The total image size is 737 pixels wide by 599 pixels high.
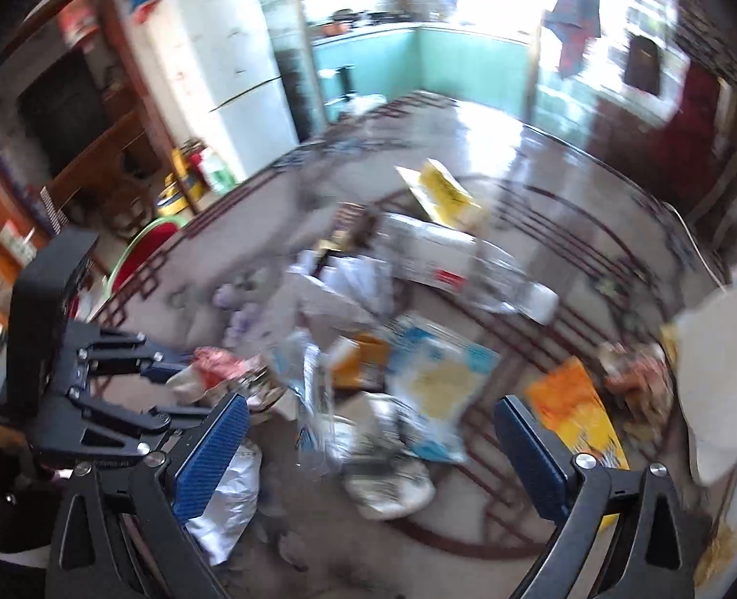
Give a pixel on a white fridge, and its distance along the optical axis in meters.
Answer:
[231,79], 1.210 meters

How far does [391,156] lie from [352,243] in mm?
188

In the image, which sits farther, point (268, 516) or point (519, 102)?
point (519, 102)

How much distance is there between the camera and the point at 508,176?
1.209 ft

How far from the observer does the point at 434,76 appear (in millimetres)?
2179

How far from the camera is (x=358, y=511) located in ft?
0.59

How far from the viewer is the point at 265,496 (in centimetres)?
19.2

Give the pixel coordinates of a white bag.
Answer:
(712, 385)

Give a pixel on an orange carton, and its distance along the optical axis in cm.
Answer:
(576, 414), 16.3 cm

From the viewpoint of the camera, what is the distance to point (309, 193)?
38.9cm

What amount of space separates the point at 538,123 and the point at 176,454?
125.0 centimetres

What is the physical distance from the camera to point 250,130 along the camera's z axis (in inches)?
59.78

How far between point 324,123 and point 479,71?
4.808 ft

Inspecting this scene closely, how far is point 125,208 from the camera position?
61.4 centimetres

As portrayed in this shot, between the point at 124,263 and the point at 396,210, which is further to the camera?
the point at 124,263

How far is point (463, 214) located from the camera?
0.28 meters

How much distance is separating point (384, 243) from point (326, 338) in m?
0.10

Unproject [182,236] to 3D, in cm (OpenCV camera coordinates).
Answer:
(-28.3, -9.9, 38.6)

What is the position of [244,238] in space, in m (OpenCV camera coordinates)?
(-0.159, -0.079, 0.355)

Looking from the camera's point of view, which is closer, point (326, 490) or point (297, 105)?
point (326, 490)
